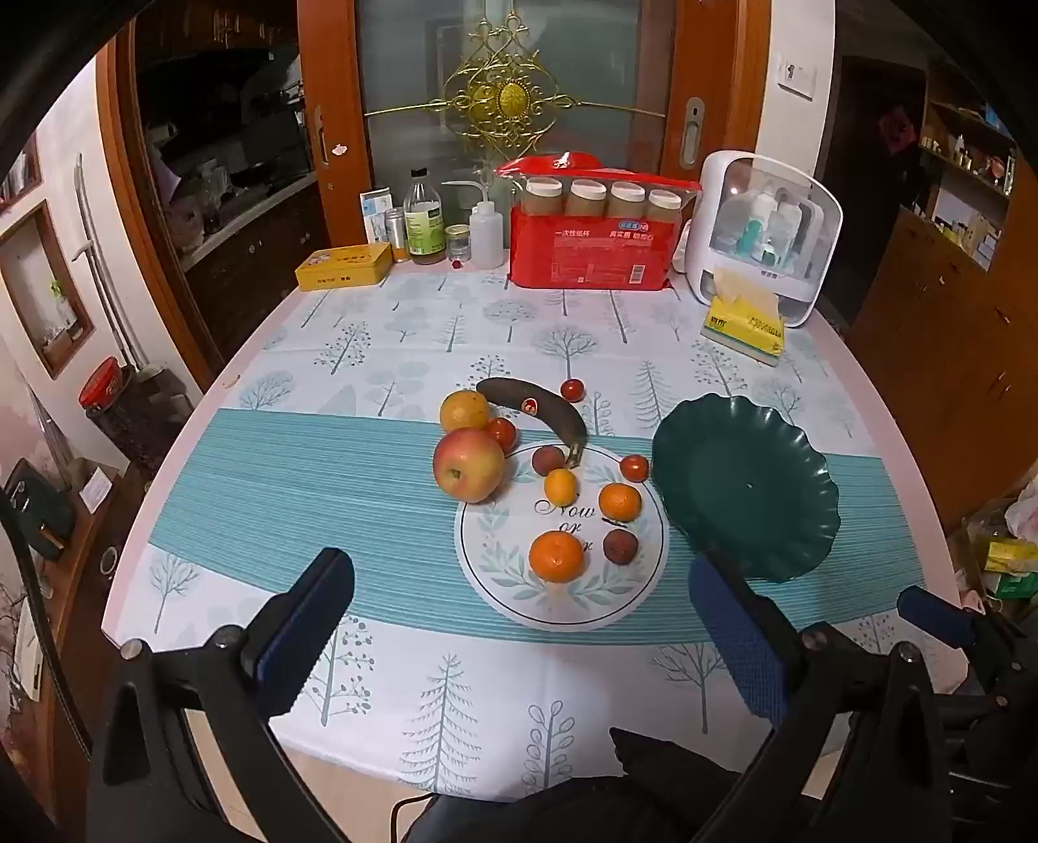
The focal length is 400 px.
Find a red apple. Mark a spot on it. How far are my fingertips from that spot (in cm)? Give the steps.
Where the fingertips would meet: pixel (515, 543), depth: about 13.1 cm
Red apple: pixel (468, 464), depth: about 35.1 cm
Forward = object depth - fingertip depth = 35.1 - 13.1 = 22.0 cm
Right of the fingertips: about -4.2 cm
Down from the fingertips: about -1.3 cm
Distance = sqrt(forward^2 + right^2 + down^2) = sqrt(22.0^2 + (-4.2)^2 + (-1.3)^2) = 22.4 cm
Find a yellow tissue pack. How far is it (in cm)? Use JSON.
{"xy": [745, 321], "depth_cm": 52.2}
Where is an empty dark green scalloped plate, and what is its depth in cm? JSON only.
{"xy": [745, 487], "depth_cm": 38.7}
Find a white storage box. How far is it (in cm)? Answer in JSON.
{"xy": [761, 227], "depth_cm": 55.1}
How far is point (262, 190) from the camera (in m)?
1.320
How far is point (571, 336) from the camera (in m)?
0.564
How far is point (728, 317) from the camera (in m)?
0.533
